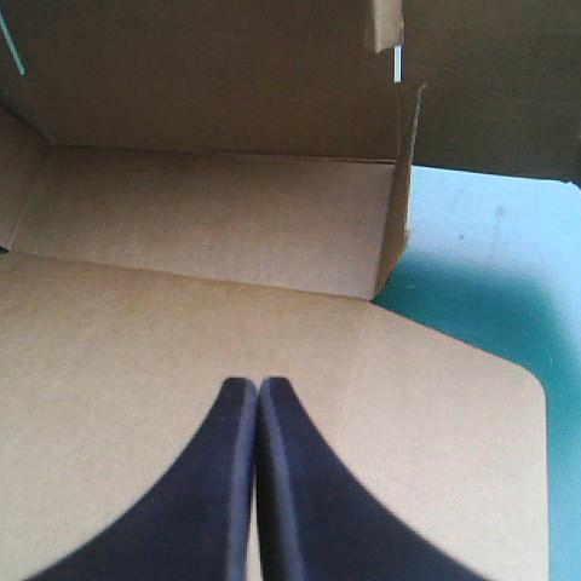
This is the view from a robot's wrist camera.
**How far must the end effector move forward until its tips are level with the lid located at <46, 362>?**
213 millimetres ahead.

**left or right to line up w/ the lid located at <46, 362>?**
For the lid located at <46, 362>, it's left.

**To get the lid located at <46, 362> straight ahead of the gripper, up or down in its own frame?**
Move the gripper down.

